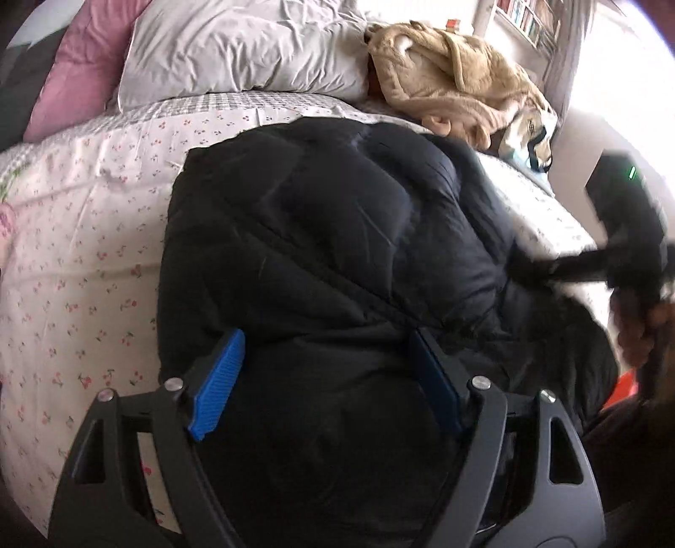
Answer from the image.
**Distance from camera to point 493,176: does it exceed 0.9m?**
Nope.

